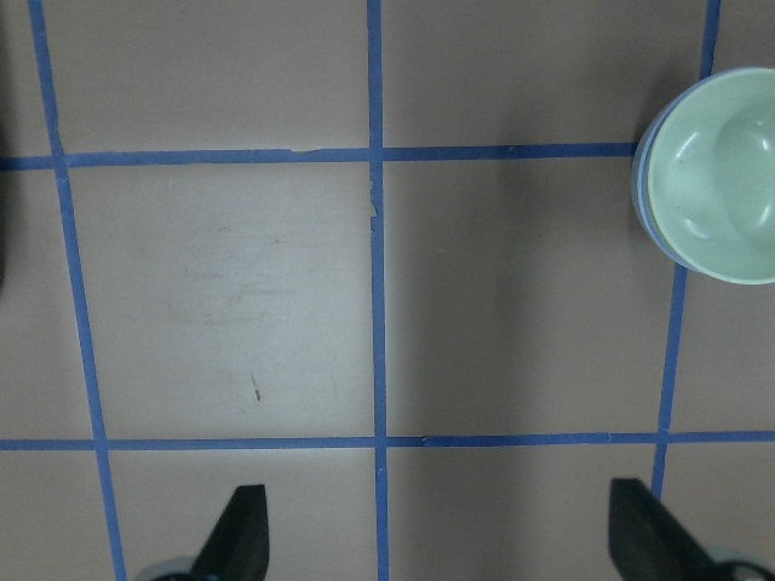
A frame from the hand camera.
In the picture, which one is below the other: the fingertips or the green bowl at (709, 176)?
the fingertips

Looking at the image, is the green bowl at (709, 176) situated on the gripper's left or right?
right

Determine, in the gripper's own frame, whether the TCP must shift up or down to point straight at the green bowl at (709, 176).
up

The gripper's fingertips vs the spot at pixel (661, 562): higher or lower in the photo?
higher

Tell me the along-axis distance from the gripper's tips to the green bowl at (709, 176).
26.8 centimeters

